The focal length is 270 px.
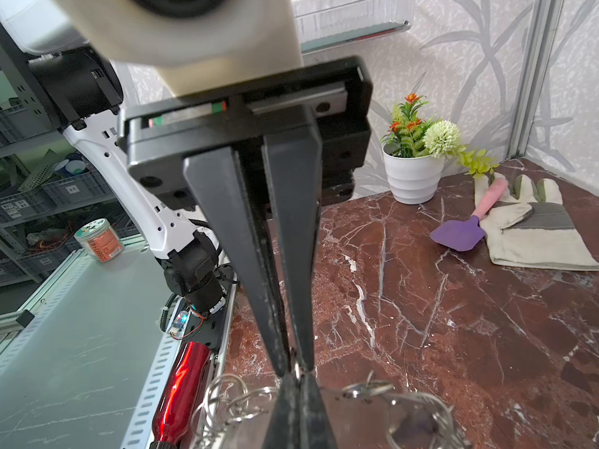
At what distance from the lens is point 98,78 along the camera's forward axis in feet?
1.062

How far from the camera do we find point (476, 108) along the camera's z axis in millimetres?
676

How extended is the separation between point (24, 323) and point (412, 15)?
0.997 meters

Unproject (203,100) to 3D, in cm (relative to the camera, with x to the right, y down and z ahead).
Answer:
(-3.7, -4.4, 10.4)

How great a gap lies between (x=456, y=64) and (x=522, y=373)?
598 millimetres

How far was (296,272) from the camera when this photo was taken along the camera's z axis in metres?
0.093

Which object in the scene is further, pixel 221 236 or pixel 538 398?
pixel 538 398

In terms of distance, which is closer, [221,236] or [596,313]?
[221,236]

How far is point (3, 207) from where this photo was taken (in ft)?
6.458

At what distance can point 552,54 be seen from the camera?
0.588 metres

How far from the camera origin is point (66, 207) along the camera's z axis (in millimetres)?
1979

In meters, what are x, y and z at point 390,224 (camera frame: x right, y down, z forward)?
(0.196, 0.001, 0.587)

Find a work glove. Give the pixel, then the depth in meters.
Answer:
(535,227), 0.478 meters

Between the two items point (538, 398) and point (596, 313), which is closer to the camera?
point (538, 398)

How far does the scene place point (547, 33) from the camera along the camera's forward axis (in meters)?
0.577

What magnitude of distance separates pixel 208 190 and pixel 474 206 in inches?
24.32

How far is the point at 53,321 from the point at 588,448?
0.893 meters

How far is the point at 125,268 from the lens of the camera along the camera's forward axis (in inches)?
26.95
